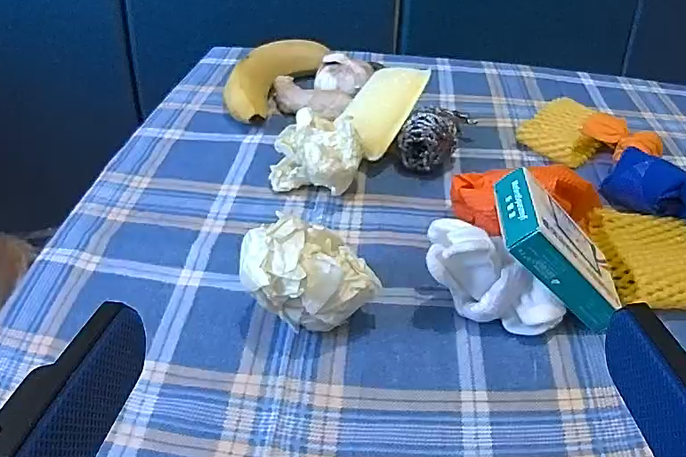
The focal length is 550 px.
Cutting a taut straight cable from the camera to each object, which object, the white wad or the banana, gets the shorter cable?
A) the banana
B) the white wad
B
Assuming the steel scourer and the crumpled paper ball were identical in real size, which would cover more pixels, the steel scourer or the crumpled paper ball?
A) the crumpled paper ball
B) the steel scourer
A
The banana is not as close as the steel scourer to which side edge of the photo, right or left?
A) left
B) right
B
Comparing closeness to the camera, which of these claims is accurate: the banana is nearer or the white wad is nearer?
A) the white wad is nearer
B) the banana is nearer
A
If a depth map placed the steel scourer at the distance where the crumpled paper ball really is, would the mapped distance for the steel scourer be too low or too high?
A) too low
B) too high
A
Which of the crumpled paper ball or the steel scourer does not have the other one to its right, from the camera's view?
A) the steel scourer
B) the crumpled paper ball
A
